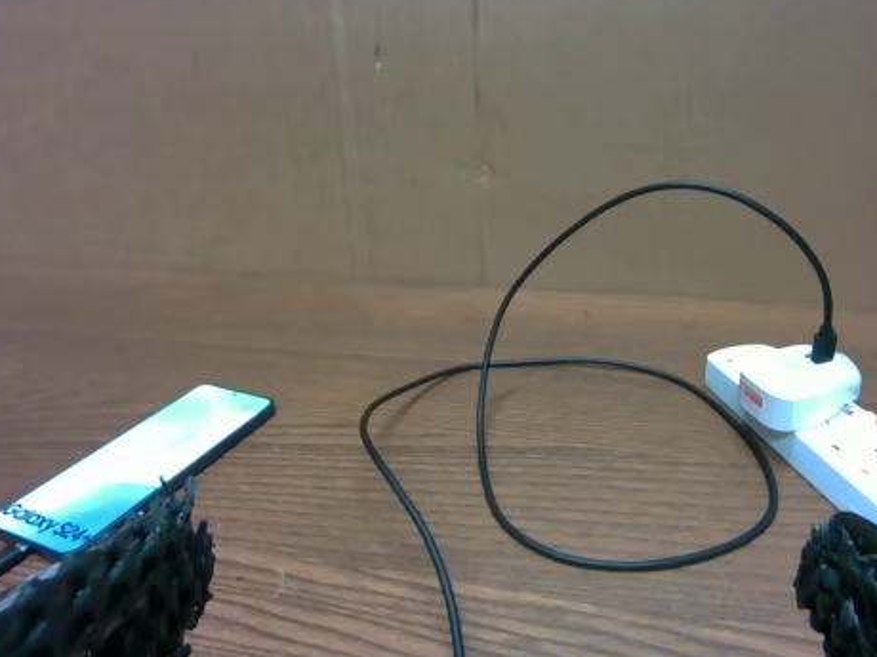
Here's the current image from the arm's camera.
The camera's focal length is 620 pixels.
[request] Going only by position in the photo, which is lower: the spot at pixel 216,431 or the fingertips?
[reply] The fingertips.
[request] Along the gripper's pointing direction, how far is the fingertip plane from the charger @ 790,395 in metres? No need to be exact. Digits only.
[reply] 0.24
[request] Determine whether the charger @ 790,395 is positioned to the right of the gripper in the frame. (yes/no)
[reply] Yes.
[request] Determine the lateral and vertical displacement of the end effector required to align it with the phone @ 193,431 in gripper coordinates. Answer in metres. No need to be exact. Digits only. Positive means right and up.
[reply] (-0.22, -0.17)
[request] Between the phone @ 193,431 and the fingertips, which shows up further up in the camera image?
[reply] The phone @ 193,431.
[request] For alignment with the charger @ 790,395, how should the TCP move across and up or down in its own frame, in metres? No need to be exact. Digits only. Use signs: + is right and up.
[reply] (0.16, -0.12)
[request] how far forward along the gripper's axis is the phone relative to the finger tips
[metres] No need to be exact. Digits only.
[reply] 0.28
